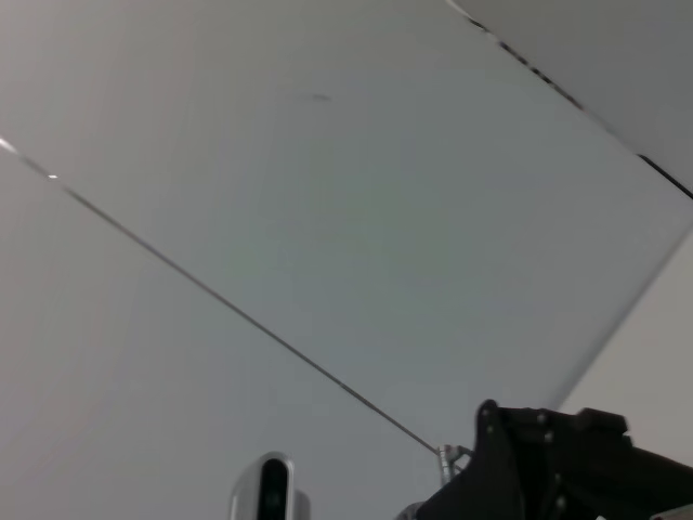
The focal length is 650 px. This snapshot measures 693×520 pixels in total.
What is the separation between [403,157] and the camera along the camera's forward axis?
719 mm

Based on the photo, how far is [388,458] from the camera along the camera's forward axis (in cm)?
73.5

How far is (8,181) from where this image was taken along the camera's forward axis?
677 mm

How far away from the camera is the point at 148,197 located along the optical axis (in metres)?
0.691

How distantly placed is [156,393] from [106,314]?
0.322 feet

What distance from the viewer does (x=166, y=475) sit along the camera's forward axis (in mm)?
706

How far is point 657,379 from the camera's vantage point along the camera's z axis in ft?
2.018

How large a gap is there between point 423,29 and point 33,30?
1.336 feet

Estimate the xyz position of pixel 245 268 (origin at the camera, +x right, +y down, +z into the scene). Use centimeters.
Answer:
(-11.7, 0.7, 70.4)

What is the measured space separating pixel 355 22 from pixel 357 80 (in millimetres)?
62

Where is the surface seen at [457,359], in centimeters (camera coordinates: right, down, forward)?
(11.6, 11.0, 73.8)

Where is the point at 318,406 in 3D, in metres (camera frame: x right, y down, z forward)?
(-0.039, 0.160, 0.722)

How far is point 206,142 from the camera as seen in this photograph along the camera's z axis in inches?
27.40

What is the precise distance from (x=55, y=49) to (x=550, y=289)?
0.589m

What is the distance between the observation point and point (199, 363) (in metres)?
0.703

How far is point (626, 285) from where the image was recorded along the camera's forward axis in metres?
0.753

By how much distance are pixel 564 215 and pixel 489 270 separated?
10.5cm

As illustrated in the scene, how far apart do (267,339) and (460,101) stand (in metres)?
0.335
